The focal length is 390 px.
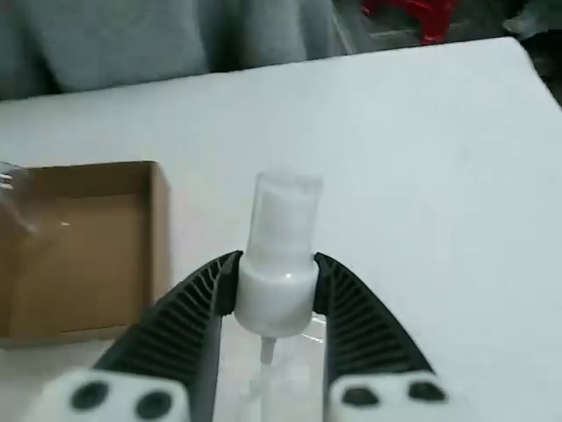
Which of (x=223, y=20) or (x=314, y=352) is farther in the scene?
(x=223, y=20)

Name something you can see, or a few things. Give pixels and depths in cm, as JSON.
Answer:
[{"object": "brown cardboard box", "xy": [89, 256], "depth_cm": 38.9}]

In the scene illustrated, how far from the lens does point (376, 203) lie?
17.51 inches

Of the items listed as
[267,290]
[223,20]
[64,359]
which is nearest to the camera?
[267,290]

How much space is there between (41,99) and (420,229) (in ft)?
1.546

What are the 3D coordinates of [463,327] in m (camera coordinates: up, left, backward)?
(-0.112, -0.168, -0.383)

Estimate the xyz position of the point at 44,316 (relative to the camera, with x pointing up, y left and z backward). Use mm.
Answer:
(-95, 222, -361)

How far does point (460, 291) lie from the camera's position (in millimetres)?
400

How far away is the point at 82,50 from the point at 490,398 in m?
0.539

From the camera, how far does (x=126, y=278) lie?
0.381 m

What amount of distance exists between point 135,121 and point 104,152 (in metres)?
0.053

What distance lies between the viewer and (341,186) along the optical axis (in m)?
0.451

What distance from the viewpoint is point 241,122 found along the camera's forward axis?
48.1cm

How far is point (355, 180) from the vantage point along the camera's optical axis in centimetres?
45.7

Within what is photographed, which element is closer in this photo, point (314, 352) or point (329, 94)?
point (314, 352)

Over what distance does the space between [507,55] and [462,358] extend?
44.1cm

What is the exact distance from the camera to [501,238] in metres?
0.433

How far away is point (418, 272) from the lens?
40.9 cm
